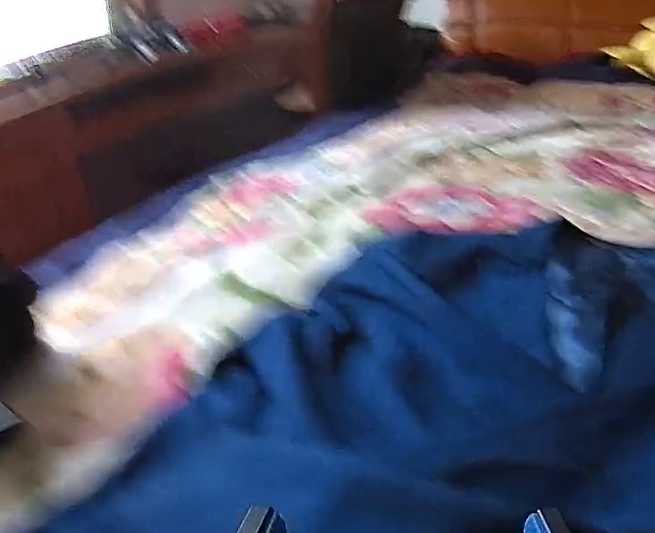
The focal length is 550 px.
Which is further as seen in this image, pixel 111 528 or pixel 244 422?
pixel 244 422

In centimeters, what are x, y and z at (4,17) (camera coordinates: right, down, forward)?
(-105.3, -85.4, 142.2)

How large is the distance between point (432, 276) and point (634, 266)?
18.9 centimetres

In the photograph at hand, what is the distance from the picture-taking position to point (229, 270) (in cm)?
59.2

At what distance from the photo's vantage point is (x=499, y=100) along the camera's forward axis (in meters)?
1.329

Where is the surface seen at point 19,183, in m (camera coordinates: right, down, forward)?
(-0.688, -0.215, 1.085)

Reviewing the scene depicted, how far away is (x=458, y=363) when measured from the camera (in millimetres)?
341

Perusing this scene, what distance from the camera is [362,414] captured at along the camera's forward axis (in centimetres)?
31.8

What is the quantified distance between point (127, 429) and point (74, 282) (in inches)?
14.00

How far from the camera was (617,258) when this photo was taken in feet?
1.555

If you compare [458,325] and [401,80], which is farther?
[401,80]

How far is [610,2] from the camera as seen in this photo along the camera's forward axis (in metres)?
1.397

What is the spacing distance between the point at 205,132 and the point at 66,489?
1.390 meters

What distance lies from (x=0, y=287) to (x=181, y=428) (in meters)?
0.228

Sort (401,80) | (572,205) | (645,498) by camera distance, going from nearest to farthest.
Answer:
1. (645,498)
2. (572,205)
3. (401,80)

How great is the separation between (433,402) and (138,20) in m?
1.858

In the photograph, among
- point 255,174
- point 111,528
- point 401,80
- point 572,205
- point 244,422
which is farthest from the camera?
point 401,80

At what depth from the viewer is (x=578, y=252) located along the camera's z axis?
0.488 meters

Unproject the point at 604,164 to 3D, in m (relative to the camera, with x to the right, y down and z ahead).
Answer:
(0.441, -0.185, 0.810)

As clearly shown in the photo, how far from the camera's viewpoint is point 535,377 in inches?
12.46

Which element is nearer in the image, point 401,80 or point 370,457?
point 370,457

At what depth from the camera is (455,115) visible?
1216 millimetres

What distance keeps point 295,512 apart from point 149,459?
0.469 ft
